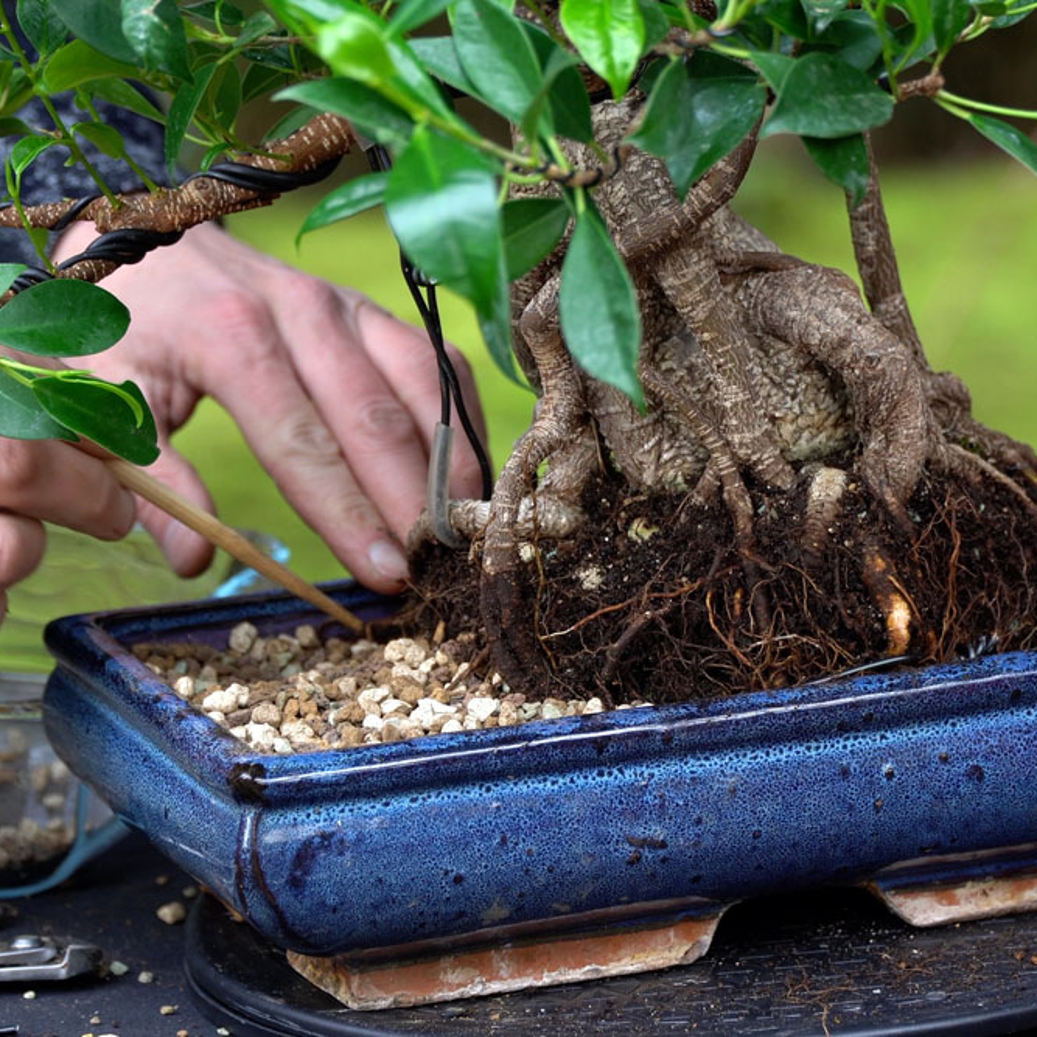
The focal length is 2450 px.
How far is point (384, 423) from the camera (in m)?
0.699
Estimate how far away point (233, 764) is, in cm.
50.6
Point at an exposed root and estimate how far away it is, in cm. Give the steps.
Pixel: (890, 602)
Edge pixels: (871, 548), (905, 653)
Apparent size = sqrt((905 - 871)^2 + (653 - 548)^2) = 110 px
Real size ≈ 2.5 cm
Depth = focal length * real size / apparent size = 2450 * 2.5 / 110 = 55.7 cm
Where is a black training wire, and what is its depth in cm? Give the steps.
Pixel: (437, 341)
Edge pixels: (372, 145), (490, 496)
Apparent size = sqrt((490 - 372)^2 + (496 - 145)^2) = 370 px
Real size ≈ 8.9 cm
Depth = focal length * real size / apparent size = 2450 * 8.9 / 370 = 58.9 cm
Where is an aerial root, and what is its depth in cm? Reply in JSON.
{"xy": [1026, 506], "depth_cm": 60.2}
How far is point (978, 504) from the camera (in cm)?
59.5
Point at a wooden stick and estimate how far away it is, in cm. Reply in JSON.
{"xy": [148, 485], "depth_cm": 61.1}
